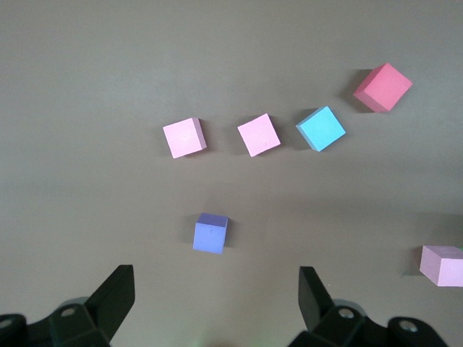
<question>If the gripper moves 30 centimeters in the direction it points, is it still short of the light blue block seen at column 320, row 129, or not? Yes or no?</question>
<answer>Yes.</answer>
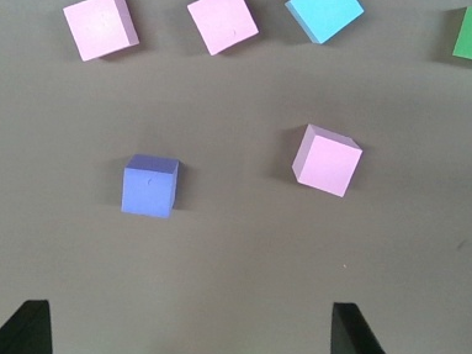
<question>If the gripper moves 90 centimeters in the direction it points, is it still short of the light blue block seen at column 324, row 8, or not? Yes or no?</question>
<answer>No.</answer>
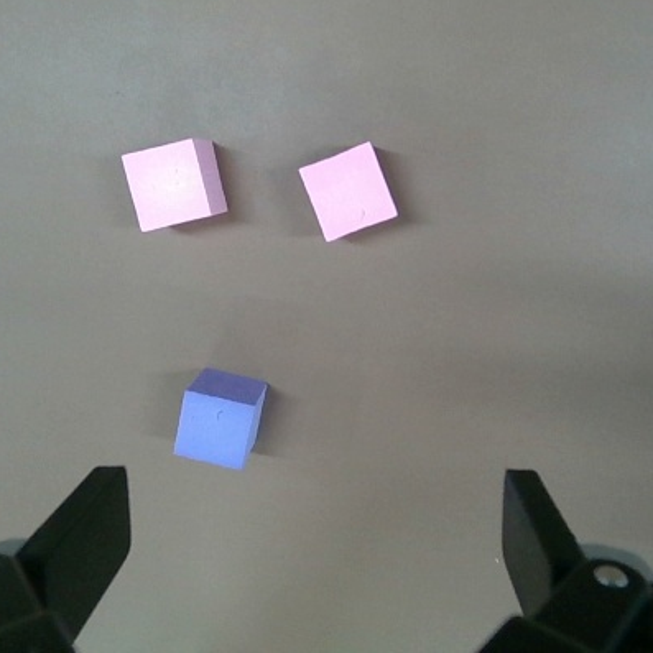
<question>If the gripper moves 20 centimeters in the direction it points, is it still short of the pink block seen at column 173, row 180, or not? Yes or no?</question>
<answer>Yes.</answer>
